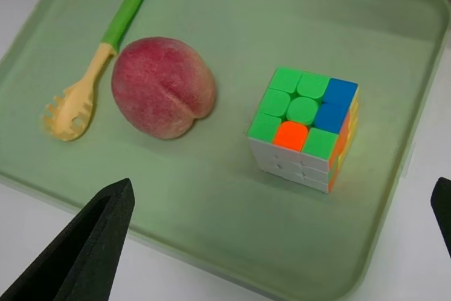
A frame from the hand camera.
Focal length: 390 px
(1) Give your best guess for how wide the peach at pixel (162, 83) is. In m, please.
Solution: 0.069 meters
